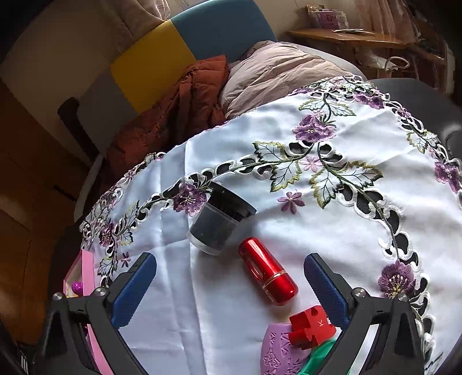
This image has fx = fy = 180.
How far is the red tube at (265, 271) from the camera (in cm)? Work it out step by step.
Real size ≈ 2.5 cm
Opposite edges: (255, 280), (278, 262)
Size in pixels = sqrt((278 - 255)^2 + (280 - 262)^2) = 29 px
Distance from the camera = focal length * real size / size in pixels = 180 * 2.5 / 29 = 15.5 cm
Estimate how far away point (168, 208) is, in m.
0.262
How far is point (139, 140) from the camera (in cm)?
56.6
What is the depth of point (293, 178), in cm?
19.9
